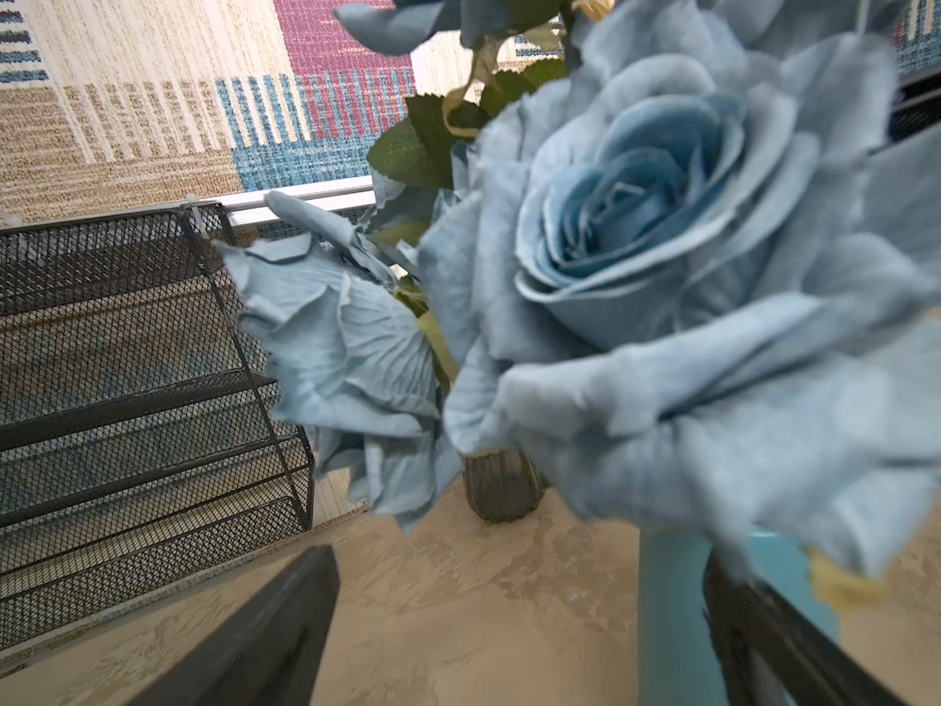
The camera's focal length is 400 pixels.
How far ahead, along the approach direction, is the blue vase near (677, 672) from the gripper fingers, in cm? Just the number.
2.8

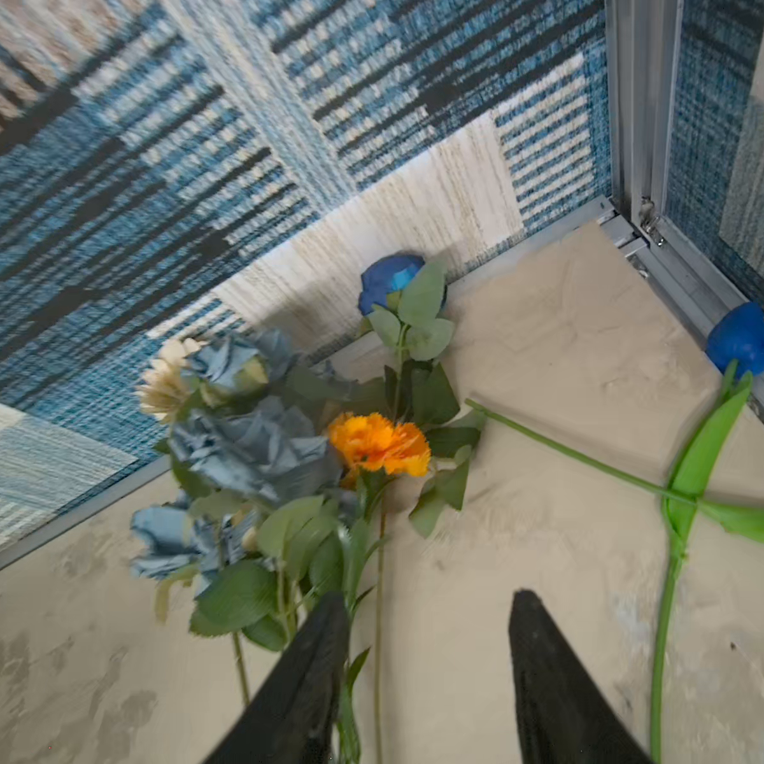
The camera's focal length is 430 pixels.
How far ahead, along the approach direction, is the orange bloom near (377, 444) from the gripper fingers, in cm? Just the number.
16.3

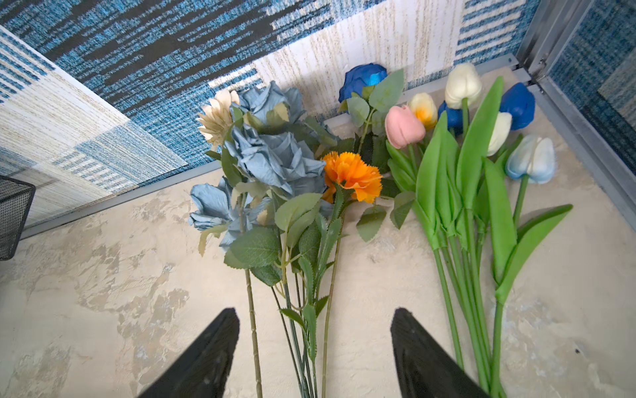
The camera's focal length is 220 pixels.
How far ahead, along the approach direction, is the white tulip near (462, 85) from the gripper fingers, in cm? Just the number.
18.7

